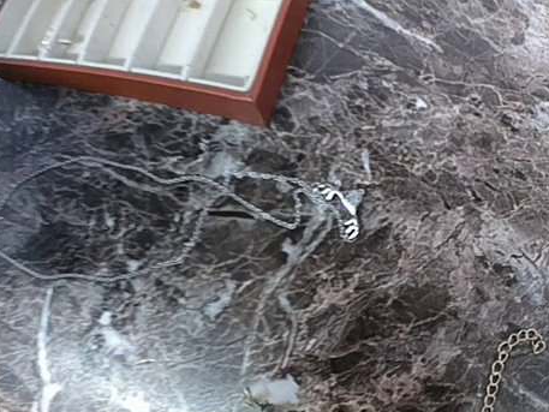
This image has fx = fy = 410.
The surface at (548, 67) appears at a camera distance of 139 mm.
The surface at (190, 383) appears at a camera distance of 140 mm.
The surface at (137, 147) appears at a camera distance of 160 mm.
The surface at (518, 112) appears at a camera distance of 139 mm.
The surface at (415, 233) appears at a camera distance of 137 mm.
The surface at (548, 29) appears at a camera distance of 142 mm.
